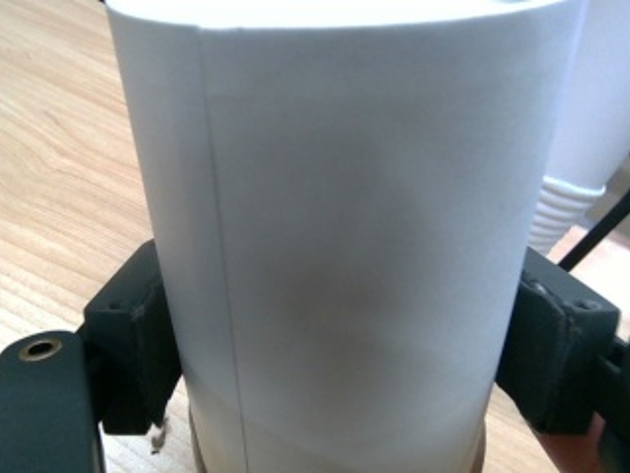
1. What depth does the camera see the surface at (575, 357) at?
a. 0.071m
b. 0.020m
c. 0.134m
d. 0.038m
a
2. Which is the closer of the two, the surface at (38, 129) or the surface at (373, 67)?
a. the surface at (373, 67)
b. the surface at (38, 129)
a
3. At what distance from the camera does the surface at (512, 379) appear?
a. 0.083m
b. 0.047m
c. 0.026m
a
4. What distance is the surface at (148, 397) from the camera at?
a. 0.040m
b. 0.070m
b
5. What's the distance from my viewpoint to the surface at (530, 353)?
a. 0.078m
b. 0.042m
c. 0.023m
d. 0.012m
a
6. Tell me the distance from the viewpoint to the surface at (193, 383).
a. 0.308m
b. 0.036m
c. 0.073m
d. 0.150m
c
